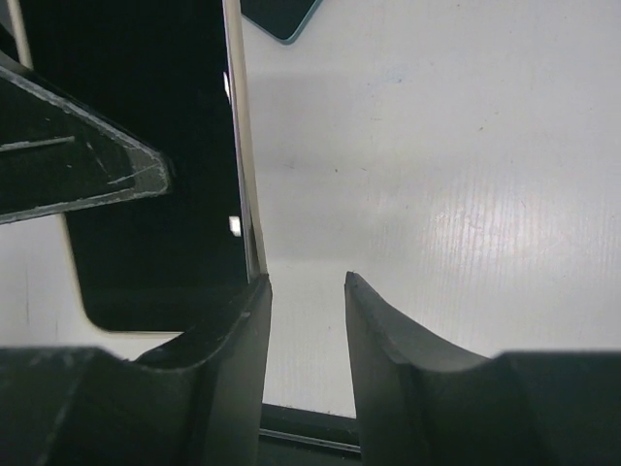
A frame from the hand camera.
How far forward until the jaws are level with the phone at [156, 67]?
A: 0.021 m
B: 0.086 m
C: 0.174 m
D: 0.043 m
D
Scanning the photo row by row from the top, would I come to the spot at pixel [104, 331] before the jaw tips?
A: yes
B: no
B
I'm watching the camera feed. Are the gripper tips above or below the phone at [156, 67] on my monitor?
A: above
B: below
B
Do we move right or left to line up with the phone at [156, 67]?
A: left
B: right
A
